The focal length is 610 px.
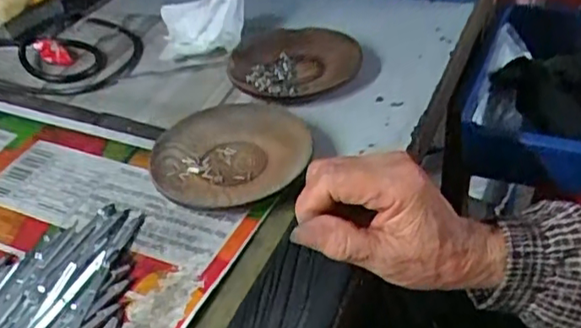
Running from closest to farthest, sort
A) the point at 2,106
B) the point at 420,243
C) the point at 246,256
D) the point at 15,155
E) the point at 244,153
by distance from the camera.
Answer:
the point at 420,243
the point at 246,256
the point at 244,153
the point at 15,155
the point at 2,106

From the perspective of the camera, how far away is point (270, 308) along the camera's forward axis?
1.095ft

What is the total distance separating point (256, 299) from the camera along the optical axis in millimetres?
338

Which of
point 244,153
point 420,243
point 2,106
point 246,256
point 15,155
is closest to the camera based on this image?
point 420,243

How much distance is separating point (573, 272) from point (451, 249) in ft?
0.266

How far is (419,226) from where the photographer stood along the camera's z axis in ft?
1.076

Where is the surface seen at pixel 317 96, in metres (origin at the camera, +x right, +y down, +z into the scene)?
(0.021, -0.054, 0.494)

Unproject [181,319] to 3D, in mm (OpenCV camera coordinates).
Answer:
(-61, 88, 346)

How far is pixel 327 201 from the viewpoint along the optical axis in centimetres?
32.7

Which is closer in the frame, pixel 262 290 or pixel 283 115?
pixel 262 290

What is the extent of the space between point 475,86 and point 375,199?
0.387m

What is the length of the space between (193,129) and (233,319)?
0.555 feet

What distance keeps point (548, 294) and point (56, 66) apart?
48.8 cm

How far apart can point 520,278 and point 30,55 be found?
52.1 centimetres

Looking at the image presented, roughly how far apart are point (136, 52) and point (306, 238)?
0.295 meters

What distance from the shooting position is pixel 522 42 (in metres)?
0.755

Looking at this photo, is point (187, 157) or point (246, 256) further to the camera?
point (187, 157)

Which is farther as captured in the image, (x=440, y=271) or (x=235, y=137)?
(x=235, y=137)

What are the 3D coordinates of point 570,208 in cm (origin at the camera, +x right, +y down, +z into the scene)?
(17.3, 2.7, 37.9)

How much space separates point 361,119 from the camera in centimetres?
47.9

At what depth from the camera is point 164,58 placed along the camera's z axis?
0.557 m

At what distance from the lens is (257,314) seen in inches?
13.11

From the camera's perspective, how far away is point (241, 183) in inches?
16.76
